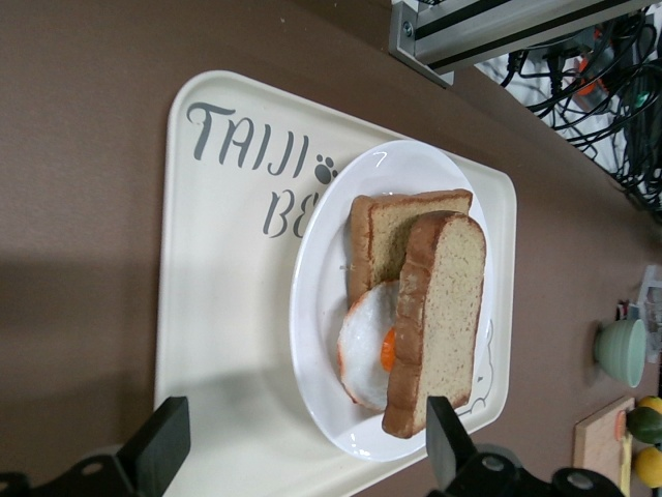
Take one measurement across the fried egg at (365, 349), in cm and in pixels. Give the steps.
Actual span ≈ 7.9 cm
Opposite edges: (362, 405), (369, 290)
Span in the image = √((369 - 362)² + (405 - 290)²) = 115 px
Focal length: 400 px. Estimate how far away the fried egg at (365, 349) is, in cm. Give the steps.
Depth = focal length · actual span / span in the image = 400 · 7.9 / 115 = 27.5 cm
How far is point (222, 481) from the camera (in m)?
0.23
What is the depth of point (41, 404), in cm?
17.0
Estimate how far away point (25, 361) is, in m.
0.17
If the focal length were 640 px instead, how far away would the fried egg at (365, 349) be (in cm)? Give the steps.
Depth = focal length · actual span / span in the image = 640 · 7.9 / 115 = 44.0 cm
